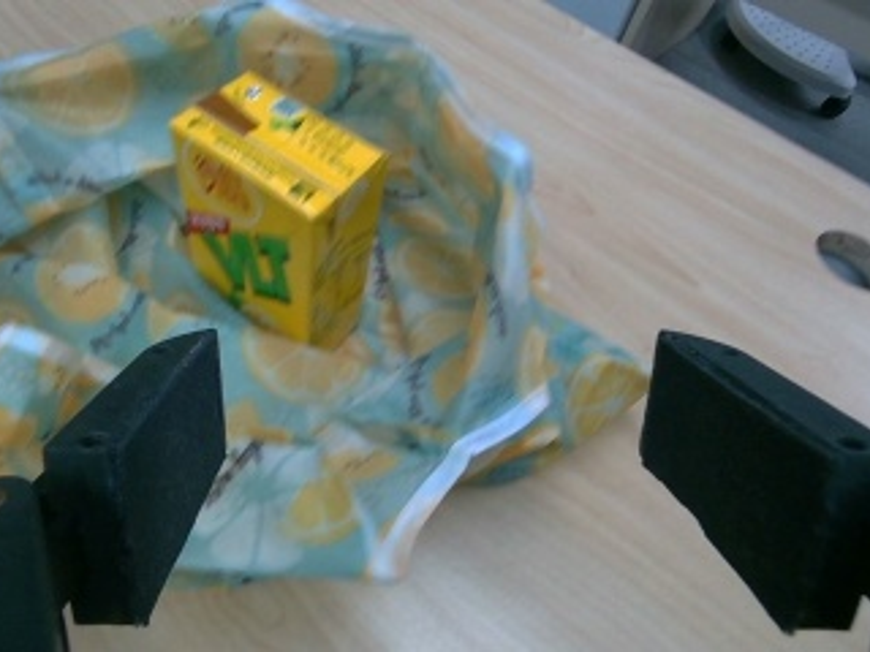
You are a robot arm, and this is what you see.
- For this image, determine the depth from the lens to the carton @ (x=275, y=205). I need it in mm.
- 186 millimetres
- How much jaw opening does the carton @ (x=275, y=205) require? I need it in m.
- 0.079 metres
